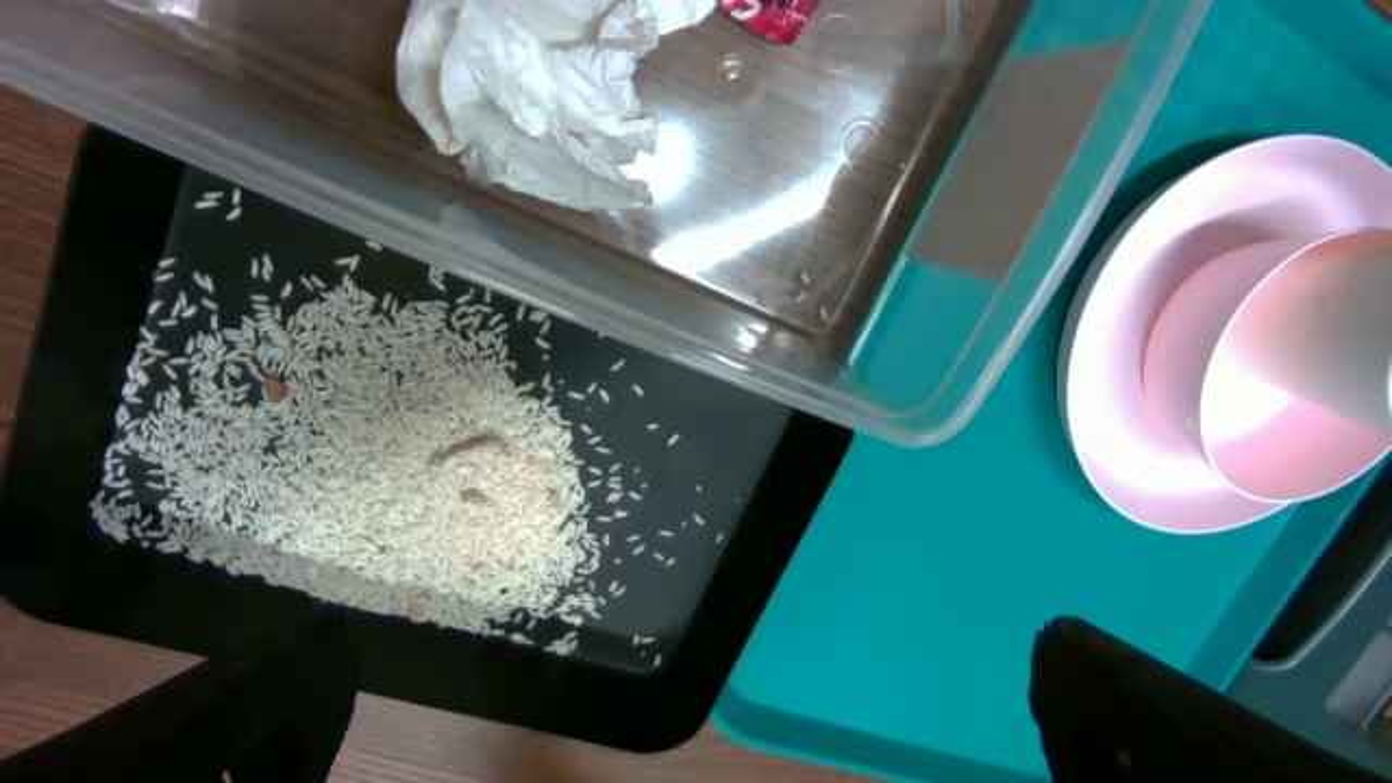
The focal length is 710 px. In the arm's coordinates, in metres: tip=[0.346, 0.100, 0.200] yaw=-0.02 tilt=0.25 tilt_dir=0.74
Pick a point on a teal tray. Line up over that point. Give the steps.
Teal tray: at (968, 544)
Spot straight below the gripper: (605, 337)
Gap right in the image ≈ 0.176 m
Gap up in the image ≈ -0.110 m
Image right, in the arm's axes = (cos(yaw), sin(yaw)) = (cos(-0.02), sin(-0.02)) = (1.000, -0.020)
Image up, in the arm's axes = (-sin(yaw), cos(yaw)) = (0.020, 1.000)
Move = gap right · image right + gap up · image up = 0.176 · (1.000, -0.020) + (-0.110) · (0.020, 1.000) = (0.174, -0.114) m
New position = tip + move = (0.346, 0.100) + (0.174, -0.114) = (0.520, -0.014) m
Length of the move = √(0.174² + (-0.114)²) = 0.208 m
Lined up before moving (within 0.02 m)? 0.208 ≥ 0.02, so no
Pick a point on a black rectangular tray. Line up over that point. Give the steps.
Black rectangular tray: at (90, 583)
Spot straight below the gripper: (605, 337)
Gap right in the image ≈ -0.204 m
Gap up in the image ≈ -0.091 m
Image right, in the arm's axes = (cos(yaw), sin(yaw)) = (cos(-0.02), sin(-0.02)) = (1.000, -0.020)
Image up, in the arm's axes = (-sin(yaw), cos(yaw)) = (0.020, 1.000)
Move = gap right · image right + gap up · image up = -0.204 · (1.000, -0.020) + (-0.091) · (0.020, 1.000) = (-0.206, -0.087) m
New position = tip + move = (0.346, 0.100) + (-0.206, -0.087) = (0.140, 0.013) m
Length of the move = √((-0.206)² + (-0.087)²) = 0.224 m
Lined up before moving (within 0.02 m)? 0.224 ≥ 0.02, so no
